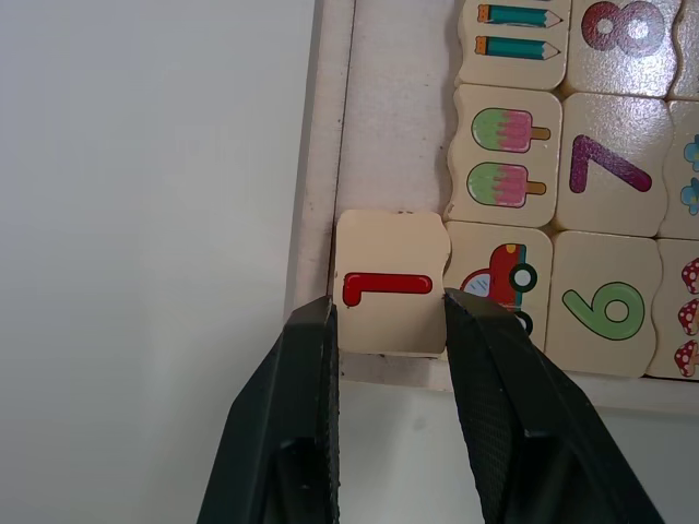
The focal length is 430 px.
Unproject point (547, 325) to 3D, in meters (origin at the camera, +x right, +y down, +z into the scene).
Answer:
(0.050, 0.016, 0.108)

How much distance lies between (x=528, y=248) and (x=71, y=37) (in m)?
0.13

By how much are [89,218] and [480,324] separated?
101 millimetres

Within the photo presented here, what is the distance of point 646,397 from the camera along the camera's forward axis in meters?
0.11

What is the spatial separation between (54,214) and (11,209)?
0.01 m

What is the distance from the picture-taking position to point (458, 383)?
0.299 feet

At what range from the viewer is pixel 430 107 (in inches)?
4.34

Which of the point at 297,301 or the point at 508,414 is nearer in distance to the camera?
the point at 508,414

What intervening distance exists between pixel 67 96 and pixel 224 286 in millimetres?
66

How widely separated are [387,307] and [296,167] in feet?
0.14

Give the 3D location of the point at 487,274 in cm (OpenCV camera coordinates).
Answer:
(3.5, 0.3, 10.8)

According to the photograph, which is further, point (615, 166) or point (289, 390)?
point (615, 166)

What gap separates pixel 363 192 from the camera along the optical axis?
0.363 feet

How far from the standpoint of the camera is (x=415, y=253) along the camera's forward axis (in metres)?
0.10

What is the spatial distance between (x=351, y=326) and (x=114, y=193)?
0.07m

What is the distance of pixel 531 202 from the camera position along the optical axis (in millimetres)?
108

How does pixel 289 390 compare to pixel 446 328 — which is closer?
pixel 289 390

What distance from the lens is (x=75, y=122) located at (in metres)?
0.11

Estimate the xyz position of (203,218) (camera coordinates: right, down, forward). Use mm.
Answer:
(-38, -11, 112)

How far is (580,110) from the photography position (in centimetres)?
10.8

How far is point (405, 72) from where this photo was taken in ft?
0.36
